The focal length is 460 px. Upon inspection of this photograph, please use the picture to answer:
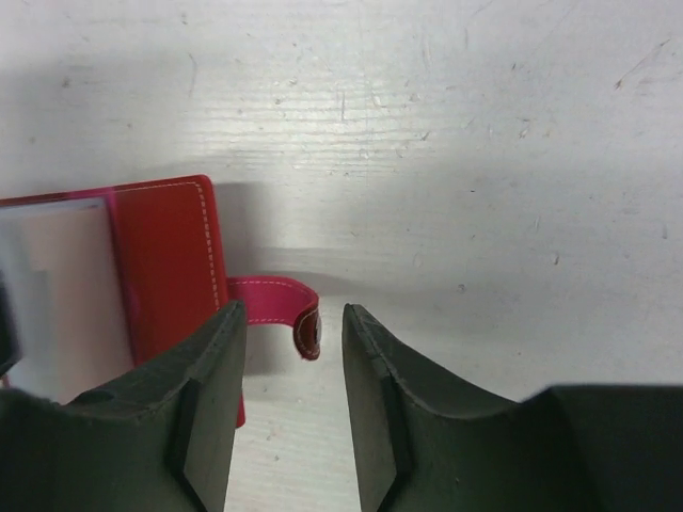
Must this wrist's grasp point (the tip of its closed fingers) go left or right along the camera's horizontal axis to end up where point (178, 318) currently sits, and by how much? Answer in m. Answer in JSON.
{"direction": "left", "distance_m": 0.056}

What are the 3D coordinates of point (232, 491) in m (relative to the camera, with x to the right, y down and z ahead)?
(-0.057, 0.122, 0.235)

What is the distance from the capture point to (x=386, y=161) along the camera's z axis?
195 millimetres

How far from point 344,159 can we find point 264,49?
0.06m

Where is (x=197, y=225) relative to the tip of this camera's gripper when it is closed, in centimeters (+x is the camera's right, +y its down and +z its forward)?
(-4.4, -3.1, 4.1)

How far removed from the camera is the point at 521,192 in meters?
0.19

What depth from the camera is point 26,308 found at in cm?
16.0

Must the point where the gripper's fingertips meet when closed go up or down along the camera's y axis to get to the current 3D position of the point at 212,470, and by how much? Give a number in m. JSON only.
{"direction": "down", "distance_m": 0.025}

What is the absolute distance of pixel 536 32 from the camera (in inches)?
7.06

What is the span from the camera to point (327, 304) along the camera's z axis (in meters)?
0.21

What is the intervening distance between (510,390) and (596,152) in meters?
0.10

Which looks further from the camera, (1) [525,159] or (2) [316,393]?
(2) [316,393]

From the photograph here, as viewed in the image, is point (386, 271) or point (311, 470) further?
point (311, 470)

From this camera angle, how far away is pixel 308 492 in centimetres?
22.8

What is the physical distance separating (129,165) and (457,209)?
15.0cm

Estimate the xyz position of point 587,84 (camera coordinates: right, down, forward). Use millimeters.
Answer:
(92, -64, 180)

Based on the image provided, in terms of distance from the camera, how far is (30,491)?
1.36 inches

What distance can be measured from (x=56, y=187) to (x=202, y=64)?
0.10 metres

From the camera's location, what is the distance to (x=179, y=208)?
0.19 metres

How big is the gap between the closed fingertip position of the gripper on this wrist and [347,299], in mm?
62

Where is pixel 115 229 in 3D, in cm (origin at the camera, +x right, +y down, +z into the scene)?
(-10.0, -1.2, 19.8)

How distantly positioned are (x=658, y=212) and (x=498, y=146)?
0.06m

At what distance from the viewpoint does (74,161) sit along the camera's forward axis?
21.4 cm

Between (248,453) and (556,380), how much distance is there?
0.15m

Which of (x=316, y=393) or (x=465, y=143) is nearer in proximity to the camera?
(x=465, y=143)
